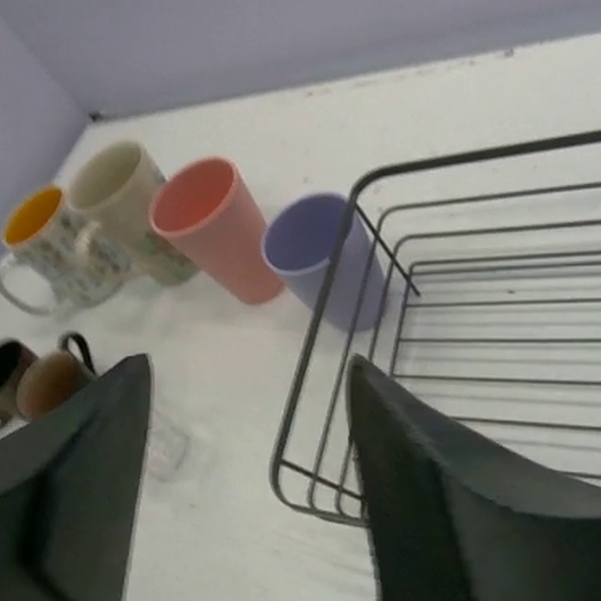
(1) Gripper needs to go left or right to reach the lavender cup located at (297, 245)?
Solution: Easy: right.
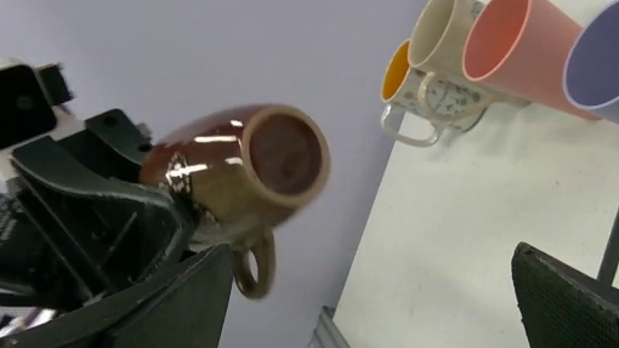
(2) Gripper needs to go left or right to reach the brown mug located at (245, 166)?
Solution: Easy: left.
